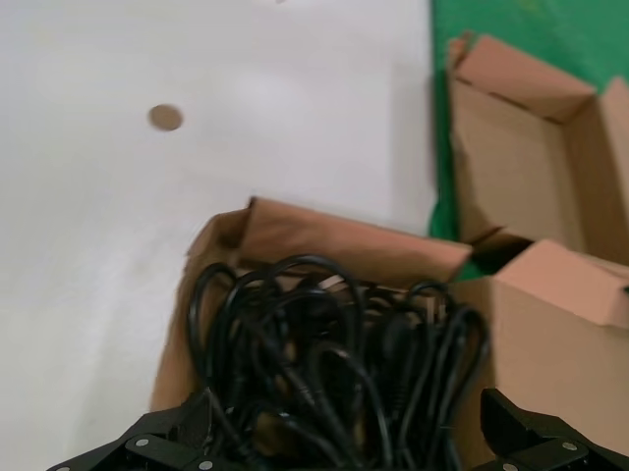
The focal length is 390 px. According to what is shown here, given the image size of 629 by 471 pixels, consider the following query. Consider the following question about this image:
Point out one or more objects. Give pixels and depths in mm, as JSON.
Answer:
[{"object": "small round brown disc", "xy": [165, 118], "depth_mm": 319}, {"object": "plain white tabletop", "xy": [196, 147], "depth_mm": 318}]

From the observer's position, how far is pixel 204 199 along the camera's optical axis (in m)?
0.303

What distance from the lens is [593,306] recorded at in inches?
14.29

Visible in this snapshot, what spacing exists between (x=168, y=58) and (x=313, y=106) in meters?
0.138

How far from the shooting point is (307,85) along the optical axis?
1.261ft

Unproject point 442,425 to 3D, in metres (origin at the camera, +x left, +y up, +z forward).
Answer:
(-0.085, -0.126, 0.257)

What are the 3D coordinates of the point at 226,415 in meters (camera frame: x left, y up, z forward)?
(0.052, -0.104, 0.223)

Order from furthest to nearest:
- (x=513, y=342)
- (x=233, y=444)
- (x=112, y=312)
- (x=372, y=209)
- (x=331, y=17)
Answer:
(x=331, y=17) → (x=372, y=209) → (x=513, y=342) → (x=112, y=312) → (x=233, y=444)

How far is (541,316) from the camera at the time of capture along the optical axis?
33.1 cm

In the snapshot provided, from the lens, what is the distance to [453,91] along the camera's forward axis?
0.397 m

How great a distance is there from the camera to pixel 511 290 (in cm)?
31.7

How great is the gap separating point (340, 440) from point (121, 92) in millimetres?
307

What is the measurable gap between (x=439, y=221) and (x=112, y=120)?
0.980 feet

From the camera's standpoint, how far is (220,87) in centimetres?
34.9

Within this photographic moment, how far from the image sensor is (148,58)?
336 millimetres

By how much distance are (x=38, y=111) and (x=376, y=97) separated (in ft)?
1.001

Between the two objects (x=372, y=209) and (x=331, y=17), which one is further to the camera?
(x=331, y=17)

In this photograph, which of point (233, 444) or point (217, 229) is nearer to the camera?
point (233, 444)
